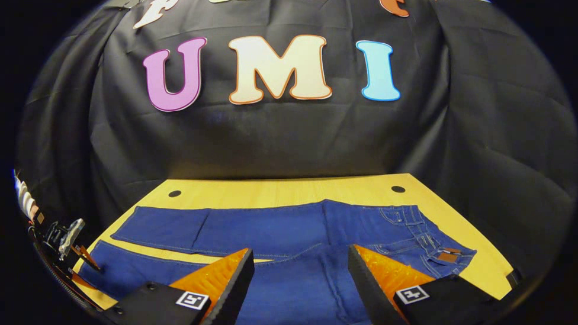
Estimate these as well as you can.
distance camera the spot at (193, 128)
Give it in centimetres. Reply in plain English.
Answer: The estimated depth of the spot at (193, 128) from the camera is 66.6 centimetres.
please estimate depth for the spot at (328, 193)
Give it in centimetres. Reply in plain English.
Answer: The spot at (328, 193) lies at roughly 61.8 centimetres from the camera.
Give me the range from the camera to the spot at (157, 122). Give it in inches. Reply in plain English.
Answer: The spot at (157, 122) appears at a camera distance of 25.2 inches.
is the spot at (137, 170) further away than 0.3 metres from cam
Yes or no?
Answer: Yes.
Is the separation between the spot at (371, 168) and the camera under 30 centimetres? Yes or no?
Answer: No.
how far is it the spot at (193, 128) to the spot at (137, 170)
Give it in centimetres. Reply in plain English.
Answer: Measured in 3D, the distance from the spot at (193, 128) to the spot at (137, 170) is 43.0 centimetres.
